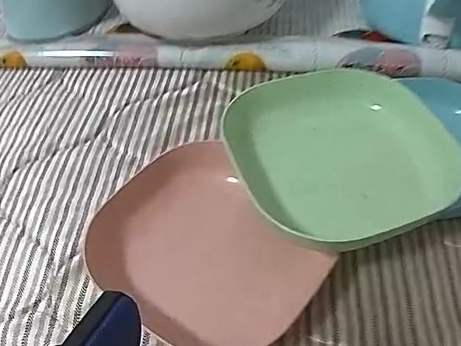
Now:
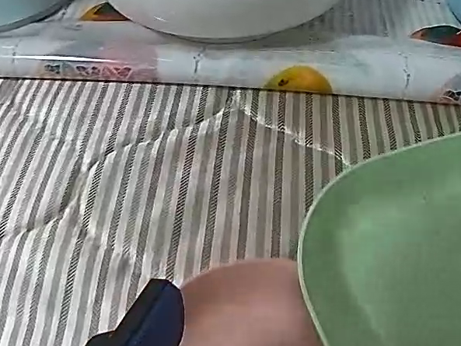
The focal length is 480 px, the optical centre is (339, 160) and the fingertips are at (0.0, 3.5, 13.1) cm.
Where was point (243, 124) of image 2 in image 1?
[210, 88]
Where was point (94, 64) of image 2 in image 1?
[117, 56]
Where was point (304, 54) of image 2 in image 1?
[249, 46]
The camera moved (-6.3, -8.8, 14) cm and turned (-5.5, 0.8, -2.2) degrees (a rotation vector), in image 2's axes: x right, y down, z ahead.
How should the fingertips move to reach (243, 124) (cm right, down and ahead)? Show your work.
Same point in image 1: (210, 88)
Lens distortion: small
Without the rotation = (210, 88) rotated by (5.5, -0.8, 2.2) degrees = (204, 34)
Disparity in y = 34 - 124 = -90 px
Pixels from centre = 34 - 160 = -126 px
Depth = (focal length * move down - pixels from centre * move ahead) / disparity = (480 * (-8.8) - (-126) * 14) / (-90) = (-4224 - (-1764)) / (-90) = -2460 / (-90) = 27.3 cm
Right of the camera = (x - centre x) * depth / focal length = (243 - 339) * 27.3 / 480 = -5.5 cm
Down from the camera = (y - centre y) * depth / focal length = (124 - 160) * 27.3 / 480 = -2.0 cm
From the fingertips = (right, down, depth) - fingertips = (-5.5, -2.0, 27.3) - (0.0, 3.5, 13.1) = (-5.5, -5.5, 14.2) cm
Between the fingers? no
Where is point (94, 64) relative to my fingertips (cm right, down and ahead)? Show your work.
Same point in image 1: (117, 56)
Lens distortion: too large to triangulate
Depth by eye ~ 25.5 cm
Right of the camera ~ -14.6 cm
Down from the camera ~ -5.7 cm
From the fingertips = (right, down, depth) - fingertips = (-14.6, -5.7, 25.5) - (0.0, 3.5, 13.1) = (-14.6, -9.2, 12.4) cm
Between the fingers? no
